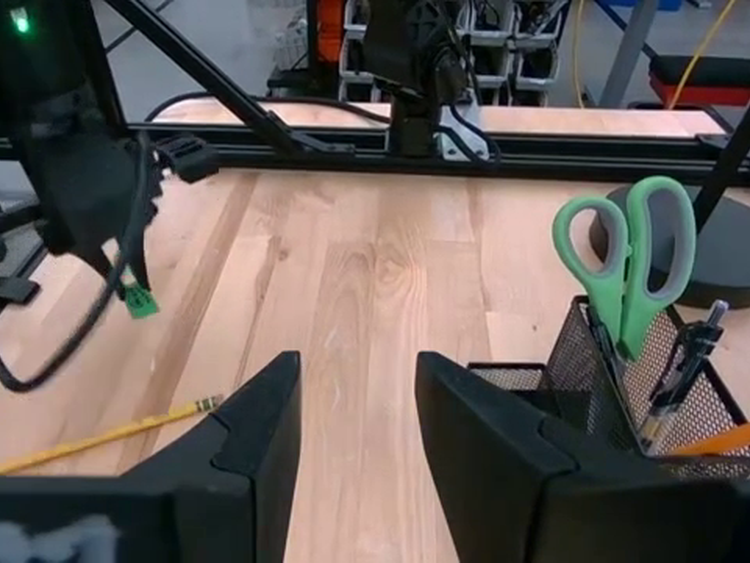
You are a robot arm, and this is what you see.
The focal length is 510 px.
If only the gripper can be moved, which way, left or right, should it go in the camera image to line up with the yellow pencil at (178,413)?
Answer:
left
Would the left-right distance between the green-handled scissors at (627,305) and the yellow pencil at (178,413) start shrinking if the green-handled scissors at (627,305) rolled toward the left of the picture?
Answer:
yes
